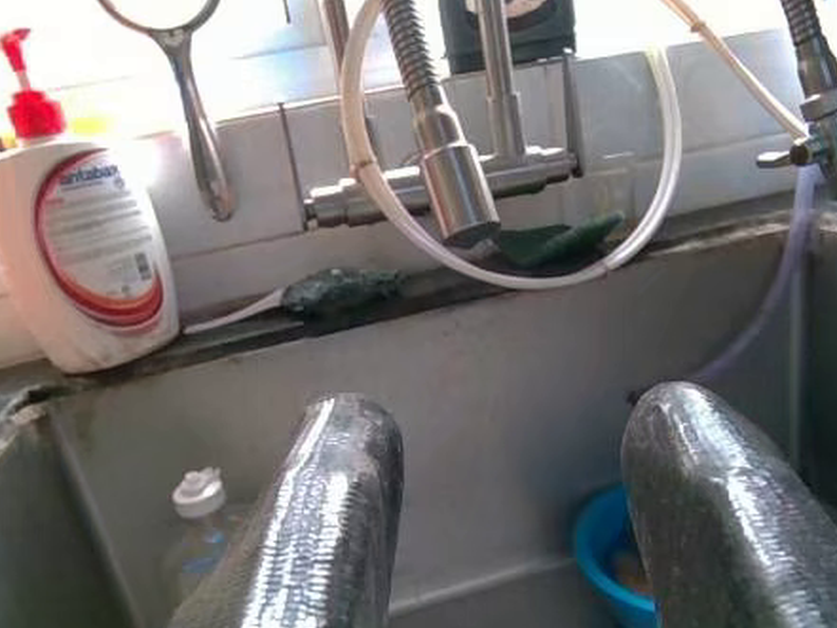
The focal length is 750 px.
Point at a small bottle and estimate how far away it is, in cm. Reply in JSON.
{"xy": [200, 499], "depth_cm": 42.4}
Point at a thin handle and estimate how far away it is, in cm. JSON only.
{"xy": [204, 145], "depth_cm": 48.2}
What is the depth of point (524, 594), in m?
0.536
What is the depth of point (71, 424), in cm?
44.9
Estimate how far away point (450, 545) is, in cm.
53.6
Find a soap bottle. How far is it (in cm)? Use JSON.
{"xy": [78, 240], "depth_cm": 43.1}
